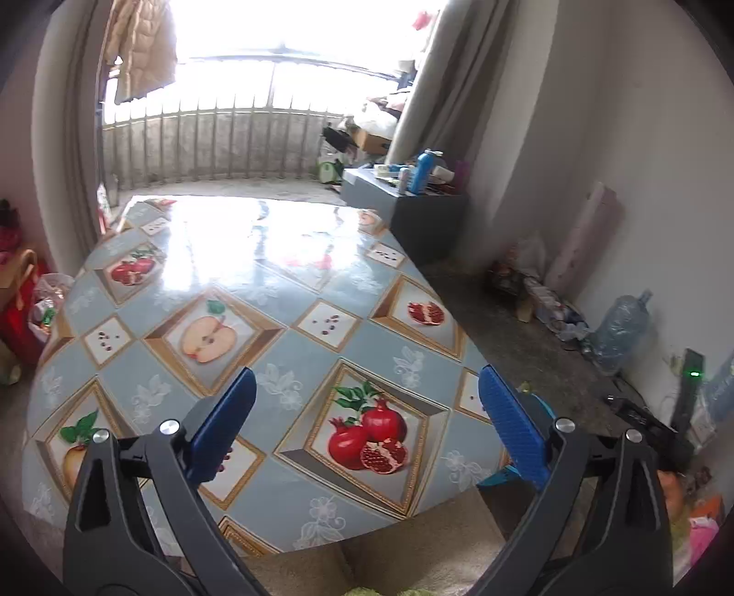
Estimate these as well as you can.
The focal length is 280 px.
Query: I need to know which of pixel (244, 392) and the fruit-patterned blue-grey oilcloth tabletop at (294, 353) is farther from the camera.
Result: the fruit-patterned blue-grey oilcloth tabletop at (294, 353)
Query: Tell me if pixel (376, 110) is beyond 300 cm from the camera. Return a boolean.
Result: false
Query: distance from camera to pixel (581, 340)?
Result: ~117.1 cm
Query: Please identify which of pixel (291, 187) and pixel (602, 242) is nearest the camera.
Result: pixel (602, 242)
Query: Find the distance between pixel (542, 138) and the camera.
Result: ~108.2 cm
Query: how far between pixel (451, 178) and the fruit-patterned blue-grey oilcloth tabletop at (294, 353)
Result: ~124.1 cm
